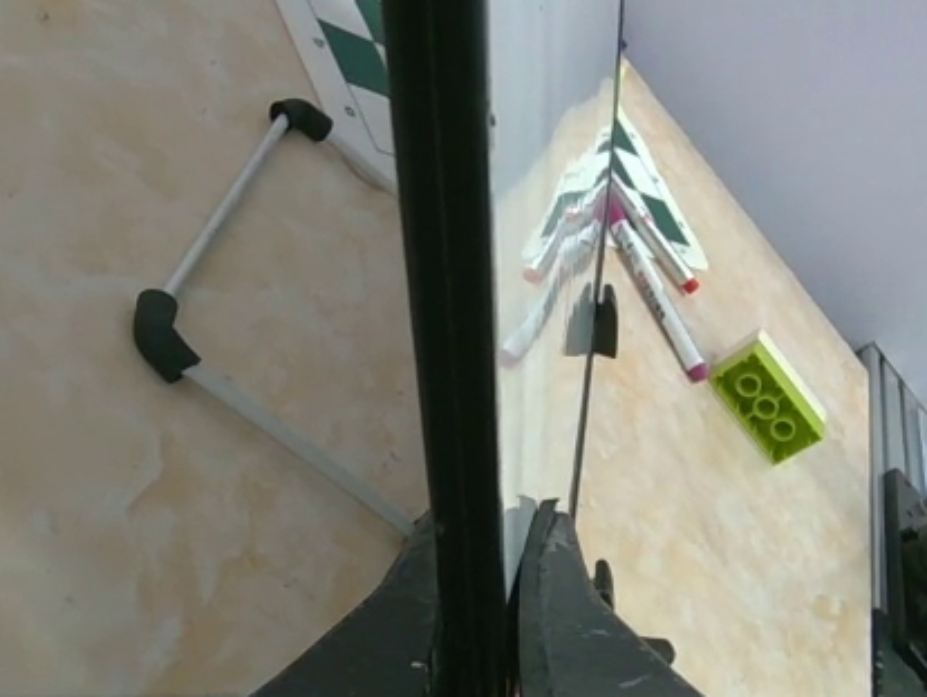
Operator: Give the depth of the green brick @ <766, 400> relative to the camera. I need it in centimeters. Number only.
Robot: 53.9
Operator: Using depth, how far is the marker @ <623, 234> from the green brick @ <766, 400>? I need it in centimeters. Number only.
Robot: 12.3
Operator: I'm curious how wide the green brick @ <766, 400> is. I need it in centimeters. Number only.
Robot: 3.9
Operator: How long is the green brick @ <766, 400>, as best you can tell? I need it in centimeters. Number only.
Robot: 6.9
Operator: What distance separates the marker @ <623, 234> from the camera? I need it in centimeters. Number only.
Robot: 54.7
